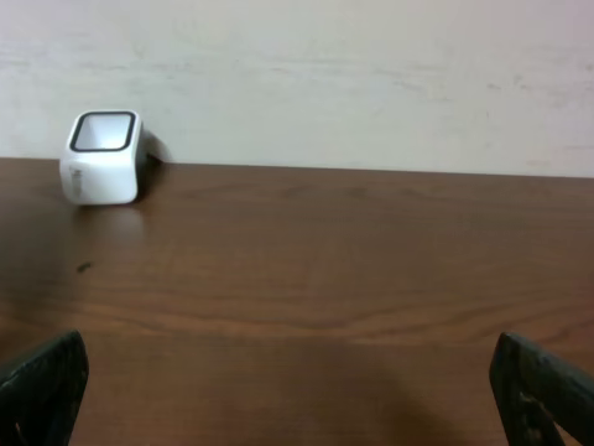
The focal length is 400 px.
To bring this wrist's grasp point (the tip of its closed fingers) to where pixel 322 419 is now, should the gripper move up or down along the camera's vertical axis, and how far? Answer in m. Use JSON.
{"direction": "down", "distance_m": 0.094}

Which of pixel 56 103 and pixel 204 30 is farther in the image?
pixel 56 103

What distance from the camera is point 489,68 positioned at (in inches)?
21.37

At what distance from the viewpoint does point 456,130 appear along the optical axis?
23.05 inches

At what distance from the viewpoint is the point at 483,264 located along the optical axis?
417mm

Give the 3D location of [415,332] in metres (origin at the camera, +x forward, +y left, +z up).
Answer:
(0.332, -0.097, -0.090)

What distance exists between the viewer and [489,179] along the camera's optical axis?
0.605m

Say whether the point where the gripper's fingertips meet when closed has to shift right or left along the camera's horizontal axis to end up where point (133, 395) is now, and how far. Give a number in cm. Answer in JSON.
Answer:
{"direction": "left", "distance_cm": 10.9}

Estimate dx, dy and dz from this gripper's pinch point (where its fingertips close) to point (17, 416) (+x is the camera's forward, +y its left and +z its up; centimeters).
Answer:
(-2.3, 4.8, -0.1)

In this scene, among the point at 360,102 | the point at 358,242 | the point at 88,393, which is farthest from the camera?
the point at 360,102

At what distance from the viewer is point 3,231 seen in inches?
17.06

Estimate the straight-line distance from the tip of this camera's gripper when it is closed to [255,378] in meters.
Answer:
0.209

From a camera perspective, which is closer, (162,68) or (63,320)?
(63,320)

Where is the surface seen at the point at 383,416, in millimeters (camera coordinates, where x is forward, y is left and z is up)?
(267, -57, -128)

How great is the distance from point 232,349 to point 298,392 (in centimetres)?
6.2

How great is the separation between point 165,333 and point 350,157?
39.2cm

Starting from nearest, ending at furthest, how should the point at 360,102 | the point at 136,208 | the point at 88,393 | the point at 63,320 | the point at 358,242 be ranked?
the point at 88,393
the point at 63,320
the point at 358,242
the point at 136,208
the point at 360,102

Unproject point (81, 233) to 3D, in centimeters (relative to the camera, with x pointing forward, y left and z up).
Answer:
(43.5, 23.9, -1.2)

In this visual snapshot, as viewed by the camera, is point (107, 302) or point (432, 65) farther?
point (432, 65)

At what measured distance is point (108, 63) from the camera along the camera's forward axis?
54.1 centimetres

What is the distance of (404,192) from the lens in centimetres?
55.2

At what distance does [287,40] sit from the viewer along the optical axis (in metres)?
0.526

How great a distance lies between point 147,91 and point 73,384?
1.789 ft

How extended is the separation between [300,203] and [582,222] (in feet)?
1.149

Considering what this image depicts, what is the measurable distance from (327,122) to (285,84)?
8.0cm

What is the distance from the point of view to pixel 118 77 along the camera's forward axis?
1.806ft

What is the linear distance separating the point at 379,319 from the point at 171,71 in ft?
1.409
